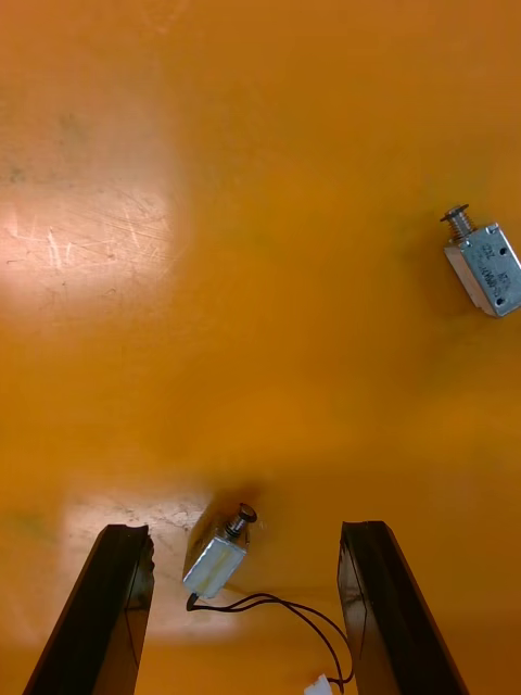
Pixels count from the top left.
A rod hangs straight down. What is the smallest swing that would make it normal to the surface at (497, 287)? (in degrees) around 4 degrees
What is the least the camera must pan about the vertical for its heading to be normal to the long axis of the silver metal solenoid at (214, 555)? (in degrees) around 56 degrees
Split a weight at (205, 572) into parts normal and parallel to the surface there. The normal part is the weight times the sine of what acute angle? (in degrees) around 89 degrees
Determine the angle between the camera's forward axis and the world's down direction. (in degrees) around 14 degrees
